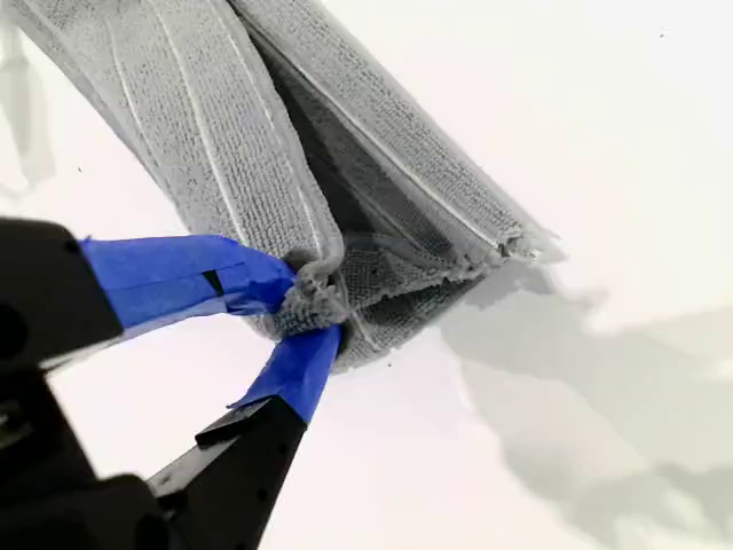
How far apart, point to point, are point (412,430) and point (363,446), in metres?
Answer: 0.025 metres.
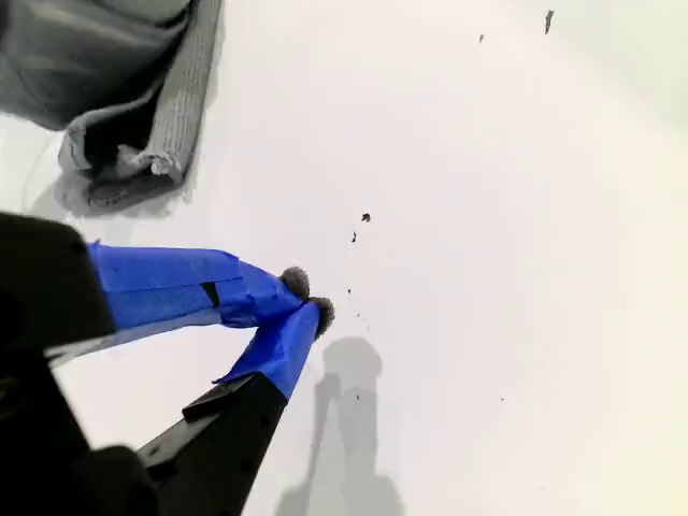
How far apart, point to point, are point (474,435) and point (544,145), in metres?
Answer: 0.081 metres.
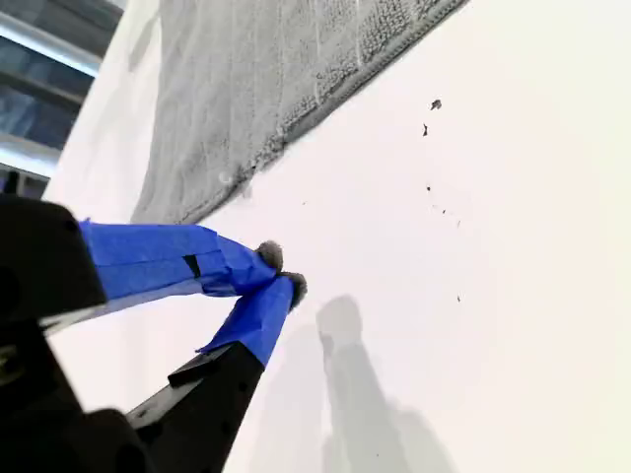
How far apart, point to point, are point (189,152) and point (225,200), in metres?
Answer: 0.071 metres.
